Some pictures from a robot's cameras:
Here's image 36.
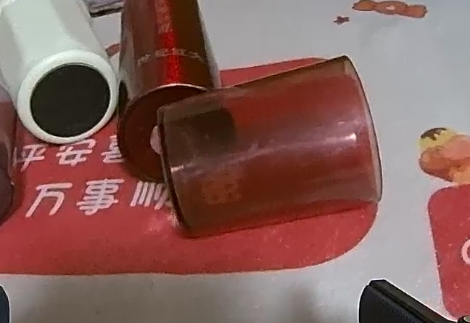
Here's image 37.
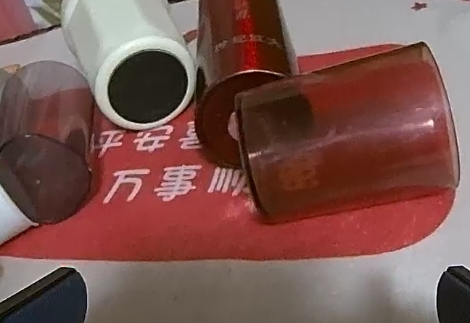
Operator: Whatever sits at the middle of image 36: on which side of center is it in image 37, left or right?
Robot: right
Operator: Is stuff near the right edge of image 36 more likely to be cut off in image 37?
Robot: yes
